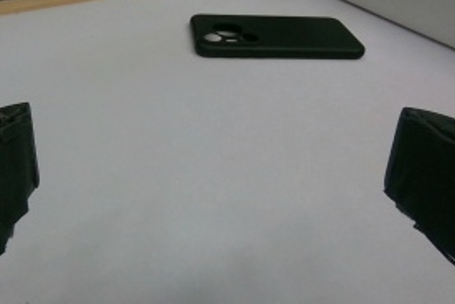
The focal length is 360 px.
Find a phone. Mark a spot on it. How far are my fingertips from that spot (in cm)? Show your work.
Where the fingertips would meet: at (209, 112), depth ≈ 11.2 cm
Phone: at (229, 35), depth ≈ 35.2 cm
Forward = object depth − fingertip depth = 35.2 − 11.2 = 24.0 cm
Right of the fingertips ≈ 4.1 cm
Down from the fingertips ≈ -7.1 cm
Total distance = √(forward² + right² + down²) = √(24.0² + 4.1² + (-7.1)²) = 25.4 cm
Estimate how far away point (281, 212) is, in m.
0.198
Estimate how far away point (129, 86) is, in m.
0.286
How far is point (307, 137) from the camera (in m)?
0.247
